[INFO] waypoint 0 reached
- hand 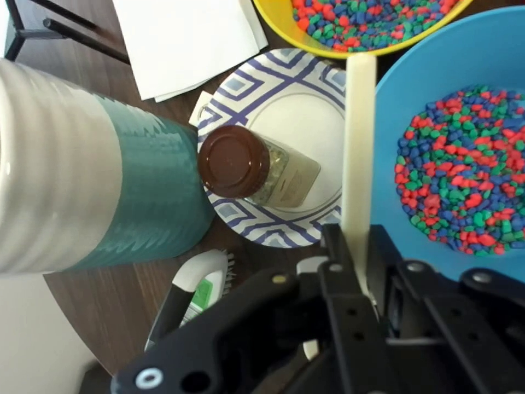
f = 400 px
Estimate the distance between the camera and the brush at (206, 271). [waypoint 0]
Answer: 324 millimeters
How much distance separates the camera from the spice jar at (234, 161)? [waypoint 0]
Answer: 242 millimeters
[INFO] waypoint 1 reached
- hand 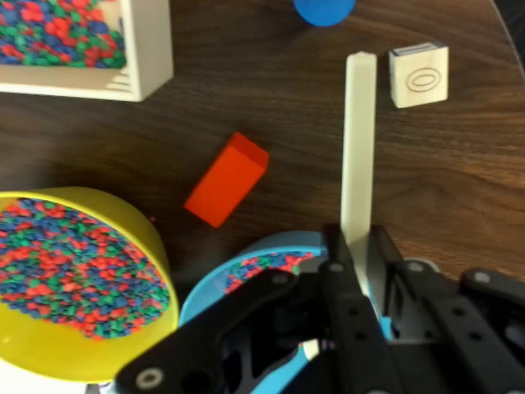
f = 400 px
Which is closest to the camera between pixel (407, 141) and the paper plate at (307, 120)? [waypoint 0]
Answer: pixel (407, 141)
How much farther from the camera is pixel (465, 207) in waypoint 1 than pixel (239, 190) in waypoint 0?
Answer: 56 millimeters
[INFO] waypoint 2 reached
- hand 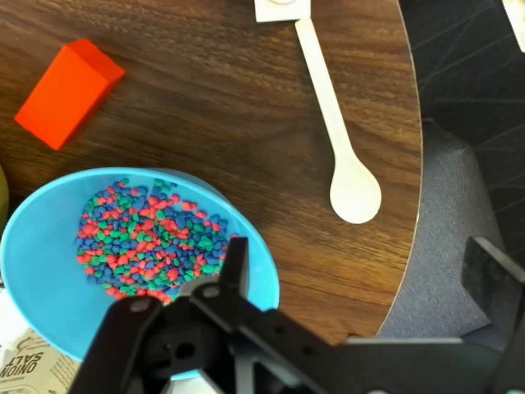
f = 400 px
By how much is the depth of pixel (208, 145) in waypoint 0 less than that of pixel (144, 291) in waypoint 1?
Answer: 83 millimeters
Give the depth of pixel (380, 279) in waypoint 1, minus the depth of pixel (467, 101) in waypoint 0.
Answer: -137 millimeters
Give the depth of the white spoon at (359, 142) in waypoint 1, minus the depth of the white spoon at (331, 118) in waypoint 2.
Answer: -119 millimeters
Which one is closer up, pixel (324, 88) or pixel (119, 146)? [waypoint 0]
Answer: pixel (119, 146)
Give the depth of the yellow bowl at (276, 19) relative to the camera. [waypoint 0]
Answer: 293 millimeters
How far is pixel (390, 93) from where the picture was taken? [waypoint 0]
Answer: 259 millimeters
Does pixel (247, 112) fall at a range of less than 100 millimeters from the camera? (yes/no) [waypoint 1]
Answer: no
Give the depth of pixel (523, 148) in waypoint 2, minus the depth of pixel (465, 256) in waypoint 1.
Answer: 990 millimeters
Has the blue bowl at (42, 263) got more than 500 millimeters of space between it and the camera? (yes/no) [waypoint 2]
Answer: no
